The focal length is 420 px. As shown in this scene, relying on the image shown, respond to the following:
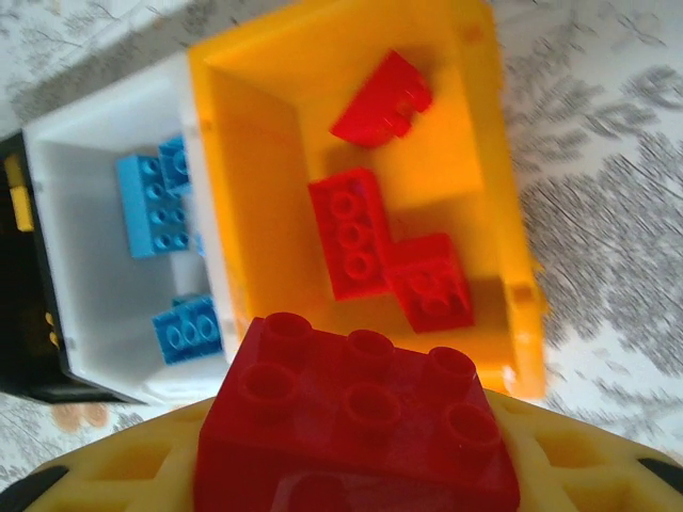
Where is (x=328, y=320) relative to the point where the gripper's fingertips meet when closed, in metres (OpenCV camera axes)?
(-0.011, 0.001, 0.145)

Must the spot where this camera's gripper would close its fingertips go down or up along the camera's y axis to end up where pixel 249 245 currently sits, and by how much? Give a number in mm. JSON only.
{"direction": "up", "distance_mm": 40}

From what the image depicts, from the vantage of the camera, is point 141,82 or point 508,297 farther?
point 141,82

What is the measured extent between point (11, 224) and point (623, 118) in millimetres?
404

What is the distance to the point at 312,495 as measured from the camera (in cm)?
6.2

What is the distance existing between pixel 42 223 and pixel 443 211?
0.221m

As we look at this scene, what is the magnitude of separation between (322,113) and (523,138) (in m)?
0.108

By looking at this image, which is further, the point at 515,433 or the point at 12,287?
the point at 12,287

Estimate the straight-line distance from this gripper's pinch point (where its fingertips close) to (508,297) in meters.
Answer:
0.074

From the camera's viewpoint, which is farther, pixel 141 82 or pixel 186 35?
pixel 186 35

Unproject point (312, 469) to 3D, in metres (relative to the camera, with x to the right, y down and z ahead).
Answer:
(-0.005, 0.031, 0.060)

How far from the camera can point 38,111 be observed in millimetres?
341

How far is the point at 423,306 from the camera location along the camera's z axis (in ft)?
0.695

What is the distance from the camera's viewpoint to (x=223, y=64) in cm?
17.7

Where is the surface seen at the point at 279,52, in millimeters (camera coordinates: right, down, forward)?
(-28, -85, 174)

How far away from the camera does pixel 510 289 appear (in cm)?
13.9

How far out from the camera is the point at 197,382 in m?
0.242

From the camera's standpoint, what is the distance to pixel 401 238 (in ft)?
0.747

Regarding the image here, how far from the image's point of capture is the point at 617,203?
190mm

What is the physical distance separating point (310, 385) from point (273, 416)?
0.42 inches

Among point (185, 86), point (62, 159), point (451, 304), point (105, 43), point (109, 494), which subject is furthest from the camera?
point (105, 43)

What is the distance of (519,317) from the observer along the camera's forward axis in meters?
0.139

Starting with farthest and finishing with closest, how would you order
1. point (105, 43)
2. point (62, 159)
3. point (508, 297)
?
point (105, 43) → point (62, 159) → point (508, 297)

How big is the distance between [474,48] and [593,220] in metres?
0.108

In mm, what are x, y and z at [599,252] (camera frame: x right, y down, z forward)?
(120, -2, 195)

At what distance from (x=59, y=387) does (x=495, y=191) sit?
0.325m

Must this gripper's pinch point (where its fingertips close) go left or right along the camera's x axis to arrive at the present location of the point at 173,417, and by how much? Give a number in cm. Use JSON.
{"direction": "left", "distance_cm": 3.4}
